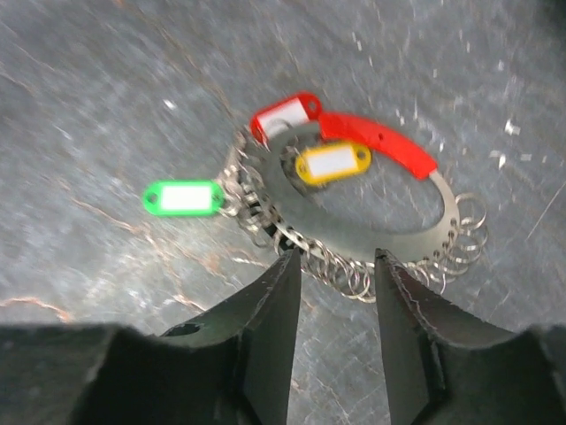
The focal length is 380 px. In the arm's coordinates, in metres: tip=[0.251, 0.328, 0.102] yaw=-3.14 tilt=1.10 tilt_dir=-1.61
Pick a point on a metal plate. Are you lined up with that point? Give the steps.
Metal plate: pixel (349, 239)
Going straight down, the gripper lands at: (325, 270)
Offset right in the picture ≈ 0.014 m
Offset up in the picture ≈ 0.020 m
Picture right, in the arm's axes = (cos(yaw), sin(yaw)) = (cos(-3.14), sin(-3.14)) = (-1.000, -0.002)
Picture up, in the arm's axes = (-sin(yaw), cos(yaw)) = (0.002, -1.000)
Move = offset right × picture right + offset up × picture up = 0.014 × (-1.000, -0.002) + 0.020 × (0.002, -1.000) = (-0.014, -0.020) m
Goal = tip + move = (0.251, 0.328) + (-0.014, -0.020) = (0.237, 0.308) m
Distance to move = √((-0.014)² + (-0.020)²) = 0.024 m
Lined up (within 0.02 m)? 0.024 ≥ 0.02, so no
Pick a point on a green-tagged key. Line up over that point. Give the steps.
Green-tagged key: pixel (175, 198)
Going straight down, the gripper lands at: (325, 270)
Offset right in the picture ≈ -0.092 m
Offset up in the picture ≈ 0.042 m
Picture right, in the arm's axes = (cos(yaw), sin(yaw)) = (cos(-3.14), sin(-3.14)) = (-1.000, -0.002)
Picture up, in the arm's axes = (-sin(yaw), cos(yaw)) = (0.002, -1.000)
Move = offset right × picture right + offset up × picture up = -0.092 × (-1.000, -0.002) + 0.042 × (0.002, -1.000) = (0.092, -0.042) m
Goal = tip + move = (0.251, 0.328) + (0.092, -0.042) = (0.343, 0.286) m
Distance to move = √(0.092² + (-0.042)²) = 0.101 m
Lined up before moving (within 0.02 m)? 0.101 ≥ 0.02, so no
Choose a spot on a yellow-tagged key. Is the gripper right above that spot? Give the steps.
Yellow-tagged key: pixel (328, 163)
Going straight down, the gripper lands at: (325, 270)
Offset right in the picture ≈ 0.000 m
Offset up in the picture ≈ 0.066 m
Picture right, in the arm's axes = (cos(yaw), sin(yaw)) = (cos(-3.14), sin(-3.14)) = (-1.000, -0.002)
Picture up, in the arm's axes = (-sin(yaw), cos(yaw)) = (0.002, -1.000)
Move = offset right × picture right + offset up × picture up = 0.000 × (-1.000, -0.002) + 0.066 × (0.002, -1.000) = (0.000, -0.066) m
Goal = tip + move = (0.251, 0.328) + (0.000, -0.066) = (0.251, 0.262) m
Distance to move = √(0.000² + (-0.066)²) = 0.066 m
Lined up (within 0.02 m)? 0.066 ≥ 0.02, so no
